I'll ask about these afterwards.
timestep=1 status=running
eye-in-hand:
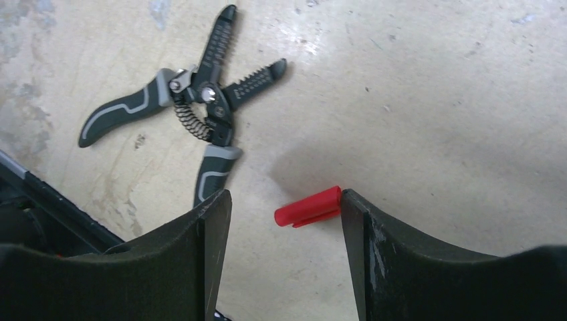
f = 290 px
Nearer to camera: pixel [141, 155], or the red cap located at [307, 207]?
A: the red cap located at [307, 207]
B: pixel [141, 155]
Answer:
A
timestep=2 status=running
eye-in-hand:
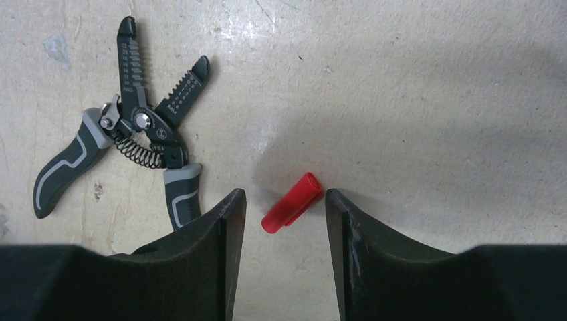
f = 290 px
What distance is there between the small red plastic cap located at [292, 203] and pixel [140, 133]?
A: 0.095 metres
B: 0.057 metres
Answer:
A
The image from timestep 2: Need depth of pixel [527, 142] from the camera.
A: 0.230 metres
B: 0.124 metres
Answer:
B
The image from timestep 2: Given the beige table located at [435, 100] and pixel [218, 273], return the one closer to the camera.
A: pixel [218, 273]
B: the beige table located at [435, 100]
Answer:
A
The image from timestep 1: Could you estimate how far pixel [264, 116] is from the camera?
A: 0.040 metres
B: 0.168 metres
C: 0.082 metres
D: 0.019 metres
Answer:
B
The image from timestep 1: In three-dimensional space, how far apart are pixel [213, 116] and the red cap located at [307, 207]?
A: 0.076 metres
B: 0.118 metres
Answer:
A
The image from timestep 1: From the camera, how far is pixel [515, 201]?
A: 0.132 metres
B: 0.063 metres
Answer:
A
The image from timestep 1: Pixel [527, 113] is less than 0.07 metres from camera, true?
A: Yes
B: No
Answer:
B
